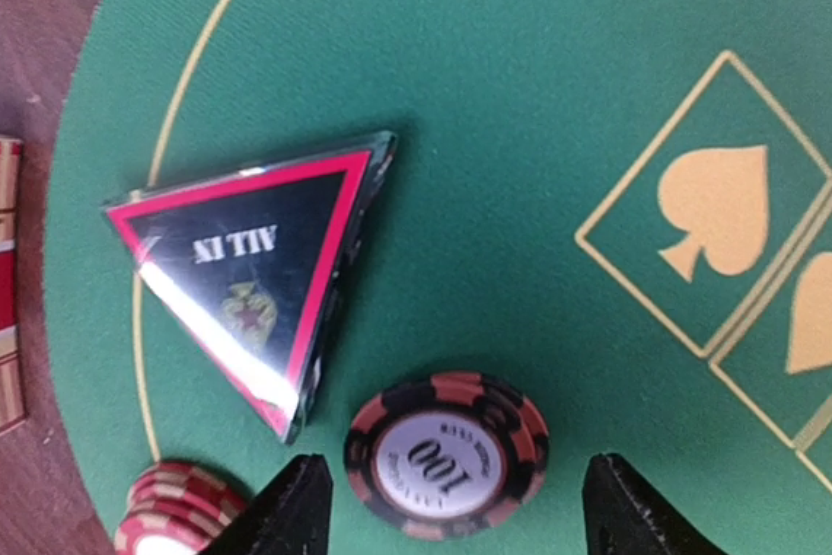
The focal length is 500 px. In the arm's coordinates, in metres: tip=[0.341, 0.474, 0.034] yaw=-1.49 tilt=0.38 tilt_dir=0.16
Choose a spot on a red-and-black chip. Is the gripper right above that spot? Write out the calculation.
Red-and-black chip: at (445, 453)
Where the gripper would land: (456, 485)
Offset right in the picture ≈ -0.001 m
Offset up in the picture ≈ 0.008 m
Picture right, in the arm's axes = (cos(yaw), sin(yaw)) = (cos(-1.49), sin(-1.49)) = (0.081, -0.997)
Picture up, in the arm's axes = (-sin(yaw), cos(yaw)) = (0.997, 0.081)
Move = offset right × picture right + offset up × picture up = -0.001 × (0.081, -0.997) + 0.008 × (0.997, 0.081) = (0.008, 0.002) m
Goal = tip + move = (0.341, 0.474) + (0.008, 0.002) = (0.349, 0.476) m
Distance to move = √(0.008² + 0.002²) = 0.008 m
Lined up (within 0.02 m)? 0.008 < 0.02, so yes
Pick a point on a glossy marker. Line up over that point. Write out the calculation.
Glossy marker: at (254, 276)
Where the gripper would land: (456, 485)
Offset right in the picture ≈ -0.037 m
Offset up in the picture ≈ 0.045 m
Picture right, in the arm's axes = (cos(yaw), sin(yaw)) = (cos(-1.49), sin(-1.49)) = (0.081, -0.997)
Picture up, in the arm's axes = (-sin(yaw), cos(yaw)) = (0.997, 0.081)
Move = offset right × picture right + offset up × picture up = -0.037 × (0.081, -0.997) + 0.045 × (0.997, 0.081) = (0.042, 0.041) m
Goal = tip + move = (0.341, 0.474) + (0.042, 0.041) = (0.383, 0.515) m
Distance to move = √(0.042² + 0.041²) = 0.059 m
Lined up already (within 0.02 m)? 0.059 ≥ 0.02, so no
